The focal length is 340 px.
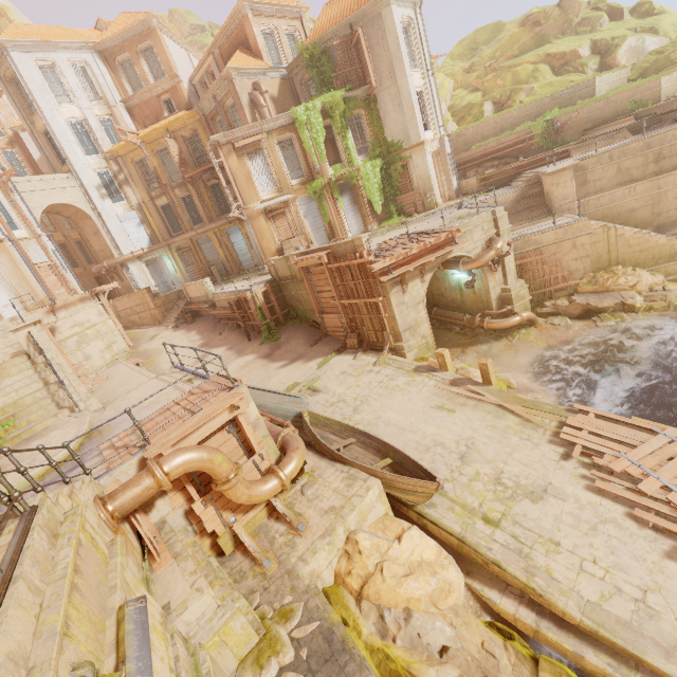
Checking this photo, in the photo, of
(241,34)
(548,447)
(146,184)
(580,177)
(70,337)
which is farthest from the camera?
(146,184)

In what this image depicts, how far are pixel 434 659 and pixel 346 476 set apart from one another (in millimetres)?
4011

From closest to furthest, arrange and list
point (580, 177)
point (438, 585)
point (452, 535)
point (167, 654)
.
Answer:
point (167, 654) → point (438, 585) → point (452, 535) → point (580, 177)

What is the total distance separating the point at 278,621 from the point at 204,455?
341cm

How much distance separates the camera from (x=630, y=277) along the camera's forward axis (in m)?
17.1

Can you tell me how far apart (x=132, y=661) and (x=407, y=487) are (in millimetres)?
6864

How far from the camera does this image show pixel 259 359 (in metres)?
19.1

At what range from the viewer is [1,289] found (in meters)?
22.5

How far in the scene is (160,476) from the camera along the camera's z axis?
640 cm

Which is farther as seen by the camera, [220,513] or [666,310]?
[666,310]

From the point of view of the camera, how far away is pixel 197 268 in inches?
1271

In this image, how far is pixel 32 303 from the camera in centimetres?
2280

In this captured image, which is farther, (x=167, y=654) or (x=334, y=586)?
(x=334, y=586)

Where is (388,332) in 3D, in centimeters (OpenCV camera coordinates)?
(235, -27, 1581)

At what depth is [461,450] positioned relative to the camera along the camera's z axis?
1060 centimetres

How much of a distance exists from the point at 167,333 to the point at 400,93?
24150 mm

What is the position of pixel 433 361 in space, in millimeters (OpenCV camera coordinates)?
(4261, 1024, 15234)

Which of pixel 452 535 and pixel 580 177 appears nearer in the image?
pixel 452 535

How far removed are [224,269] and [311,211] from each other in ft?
39.0

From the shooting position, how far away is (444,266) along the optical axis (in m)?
18.1

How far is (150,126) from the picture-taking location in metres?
29.6

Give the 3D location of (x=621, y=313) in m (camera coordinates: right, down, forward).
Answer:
(14.02, -1.23, 16.77)

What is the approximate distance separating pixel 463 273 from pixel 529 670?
596 inches
